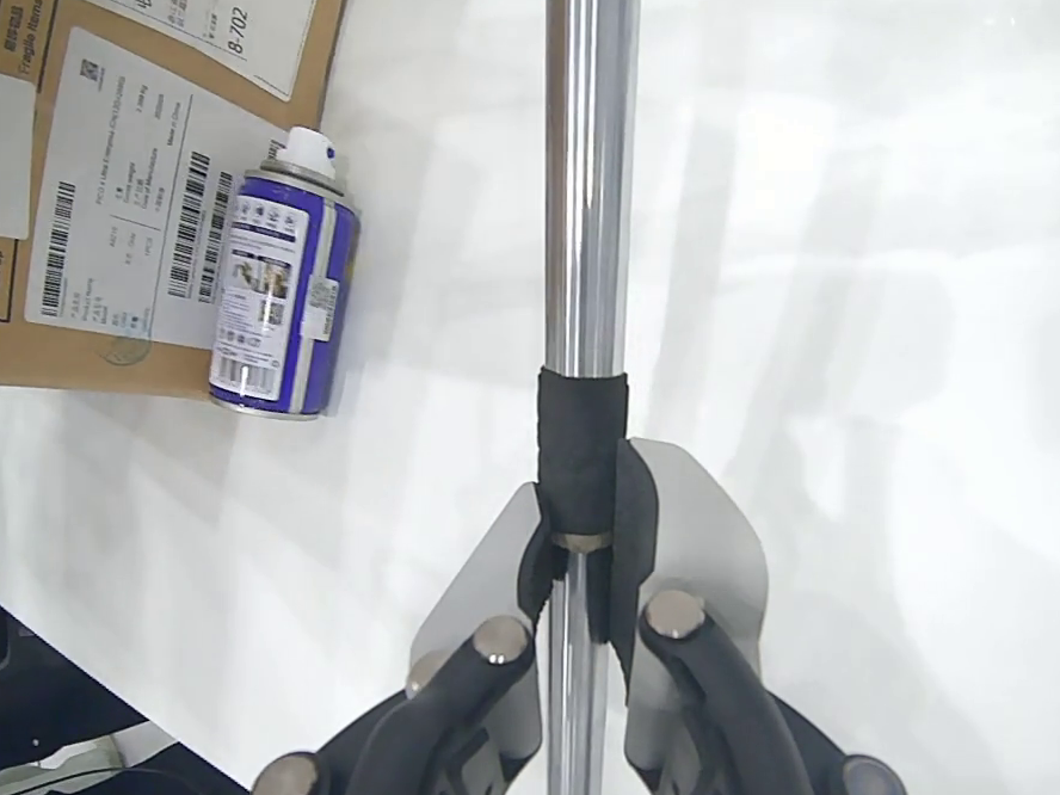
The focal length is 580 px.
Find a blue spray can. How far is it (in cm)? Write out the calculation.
Position in the image: (285, 294)
Edge pixels: (262, 413), (310, 129)
Apparent size = √((310 - 262)² + (413 - 129)²) = 288 px
Actual size ≈ 12.5 cm
Distance from the camera = focal length · actual size / apparent size = 580 · 12.5 / 288 = 25.2 cm
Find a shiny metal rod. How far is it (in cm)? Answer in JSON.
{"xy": [589, 100], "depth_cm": 8.8}
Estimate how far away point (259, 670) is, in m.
0.306
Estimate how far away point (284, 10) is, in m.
0.231
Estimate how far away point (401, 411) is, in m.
0.251
